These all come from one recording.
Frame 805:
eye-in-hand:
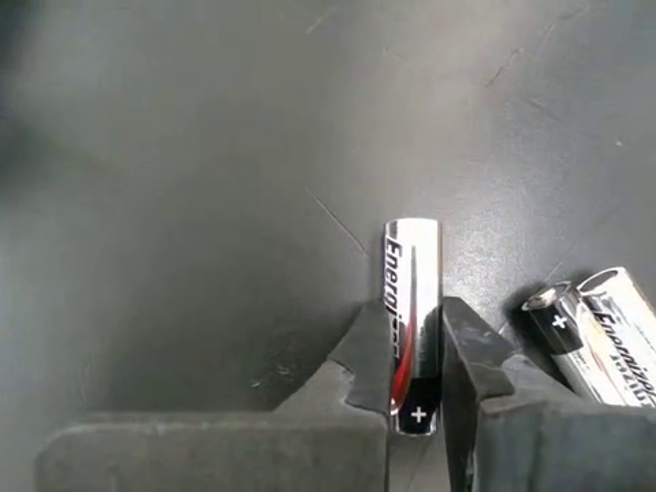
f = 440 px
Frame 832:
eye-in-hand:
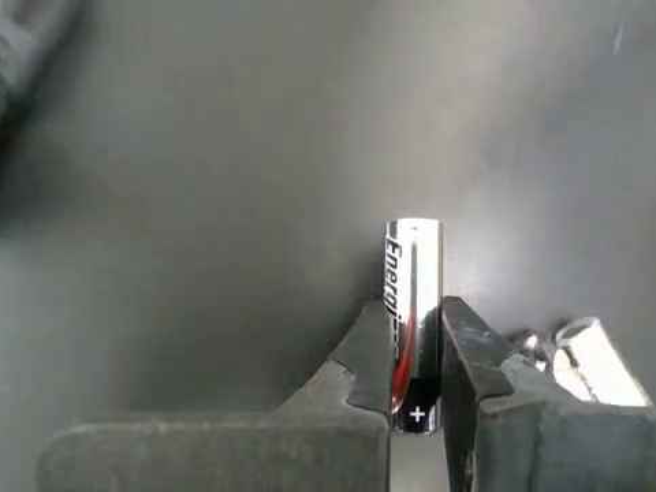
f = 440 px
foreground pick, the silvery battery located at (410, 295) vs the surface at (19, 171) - The silvery battery located at (410, 295)
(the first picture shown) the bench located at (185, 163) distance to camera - 11.5 cm
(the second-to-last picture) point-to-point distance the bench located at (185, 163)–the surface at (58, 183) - 3.1 cm
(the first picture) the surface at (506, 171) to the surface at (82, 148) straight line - 11.1 cm
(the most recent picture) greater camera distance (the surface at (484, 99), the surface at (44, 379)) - The surface at (484, 99)
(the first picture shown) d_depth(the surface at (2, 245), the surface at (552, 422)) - 6.8 cm
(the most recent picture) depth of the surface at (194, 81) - 14.9 cm
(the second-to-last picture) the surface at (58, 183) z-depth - 11.3 cm
